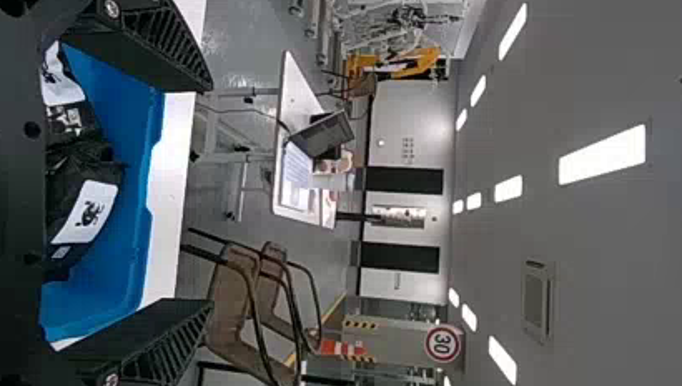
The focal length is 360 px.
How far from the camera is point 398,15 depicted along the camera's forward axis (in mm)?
4044

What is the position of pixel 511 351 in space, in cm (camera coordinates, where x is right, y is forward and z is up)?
(229.6, 479.1, -214.1)

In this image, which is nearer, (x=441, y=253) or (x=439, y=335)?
(x=439, y=335)

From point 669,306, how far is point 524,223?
2548 millimetres

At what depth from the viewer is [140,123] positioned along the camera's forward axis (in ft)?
1.389

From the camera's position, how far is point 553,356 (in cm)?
358.3

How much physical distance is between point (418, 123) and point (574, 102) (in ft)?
17.179

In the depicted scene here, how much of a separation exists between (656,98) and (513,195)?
283.3cm

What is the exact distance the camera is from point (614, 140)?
8.639 ft

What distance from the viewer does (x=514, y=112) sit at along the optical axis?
523.8cm

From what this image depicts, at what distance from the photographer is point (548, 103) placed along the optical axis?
4.113 m

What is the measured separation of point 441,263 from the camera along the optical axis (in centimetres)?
913.5

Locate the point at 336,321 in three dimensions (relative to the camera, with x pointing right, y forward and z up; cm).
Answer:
(-8.6, 772.1, -276.2)

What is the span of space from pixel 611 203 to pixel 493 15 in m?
5.102

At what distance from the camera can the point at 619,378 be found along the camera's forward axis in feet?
8.369

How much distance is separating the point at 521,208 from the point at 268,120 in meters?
3.565

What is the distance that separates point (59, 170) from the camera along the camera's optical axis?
1.104 feet

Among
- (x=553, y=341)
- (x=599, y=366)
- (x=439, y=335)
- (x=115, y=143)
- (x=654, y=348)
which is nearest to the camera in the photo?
(x=115, y=143)

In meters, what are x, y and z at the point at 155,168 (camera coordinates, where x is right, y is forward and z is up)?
(-0.279, 0.546, 0.036)

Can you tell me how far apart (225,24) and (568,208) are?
3.425m

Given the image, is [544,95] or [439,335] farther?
[439,335]

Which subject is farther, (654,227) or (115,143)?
(654,227)

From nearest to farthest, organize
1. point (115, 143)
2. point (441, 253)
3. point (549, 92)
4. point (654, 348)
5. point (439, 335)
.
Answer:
point (115, 143), point (654, 348), point (549, 92), point (439, 335), point (441, 253)
